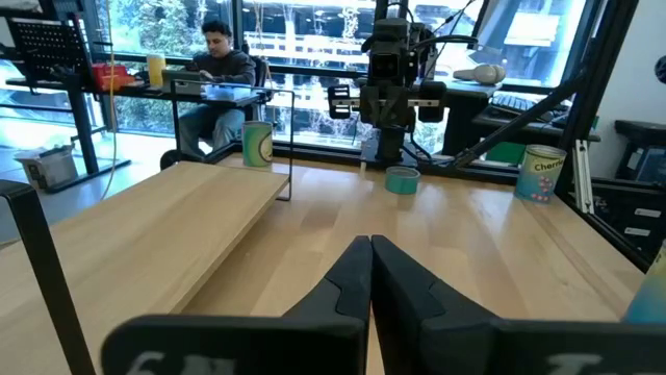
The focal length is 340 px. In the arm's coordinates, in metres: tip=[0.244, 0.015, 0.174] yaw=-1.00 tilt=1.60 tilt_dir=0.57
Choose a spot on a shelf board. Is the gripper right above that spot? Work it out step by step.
Shelf board: pixel (157, 229)
Where the gripper would land: below the picture
Offset right in the picture ≈ -0.198 m
Offset up in the picture ≈ 0.243 m
Picture right, in the arm's axes = (cos(yaw), sin(yaw)) = (cos(-1.00), sin(-1.00)) = (0.540, -0.841)
Picture up, in the arm's axes = (-sin(yaw), cos(yaw)) = (0.841, 0.540)
Move = offset right * picture right + offset up * picture up = -0.198 * (0.540, -0.841) + 0.243 * (0.841, 0.540) = (0.097, 0.298) m
Goal = tip + move = (0.244, 0.015) + (0.097, 0.298) = (0.341, 0.313) m
Distance to move = sqrt(0.097^2 + 0.298^2) = 0.313 m
Lined up (within 0.02 m)? 0.313 >= 0.02, so no
